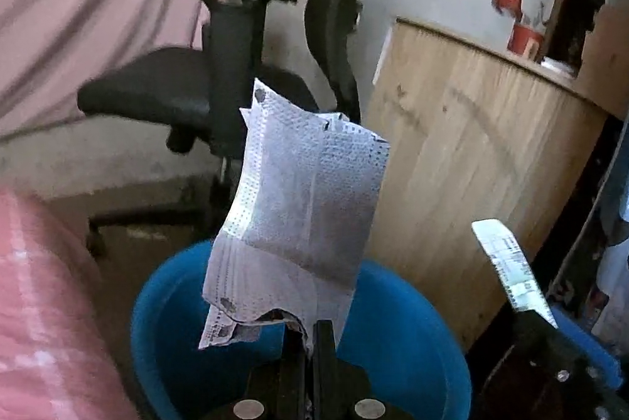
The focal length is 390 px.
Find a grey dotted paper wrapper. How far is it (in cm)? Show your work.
Location: (292, 239)
Opposite edges: (228, 214), (365, 245)
Span in the image = sqrt((365 - 228)^2 + (245 - 214)^2) = 140 px
True span: about 4.8 cm
Distance from the camera = focal length * true span / span in the image = 390 * 4.8 / 140 = 13.4 cm
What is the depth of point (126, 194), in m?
1.15
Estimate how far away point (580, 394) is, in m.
0.11
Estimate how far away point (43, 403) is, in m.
0.13
